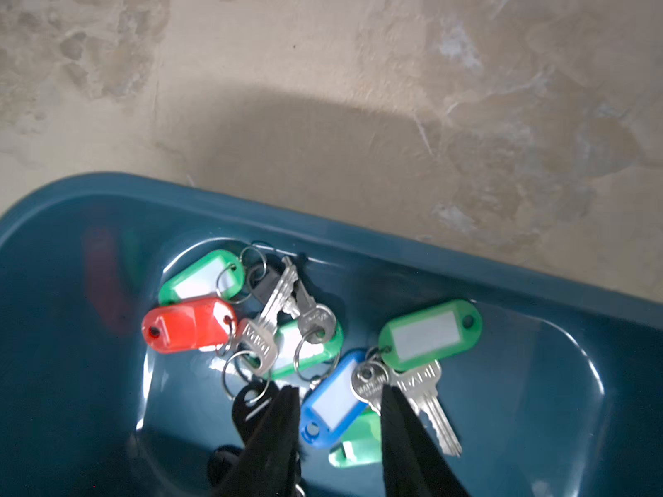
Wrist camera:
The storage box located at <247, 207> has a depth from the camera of 7.2 centimeters.
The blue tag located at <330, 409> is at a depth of 13.5 centimeters.
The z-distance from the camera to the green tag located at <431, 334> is 12.5 centimeters.
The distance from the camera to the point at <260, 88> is 13.7 centimeters.
